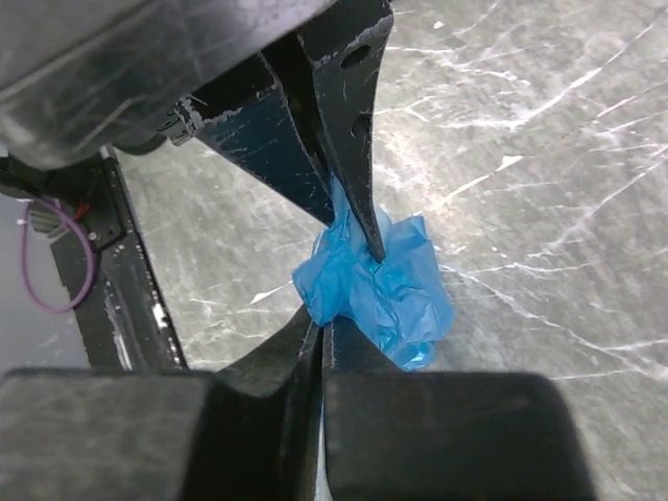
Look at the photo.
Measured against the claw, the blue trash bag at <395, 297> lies right.
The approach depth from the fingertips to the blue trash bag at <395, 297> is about 16 millimeters.
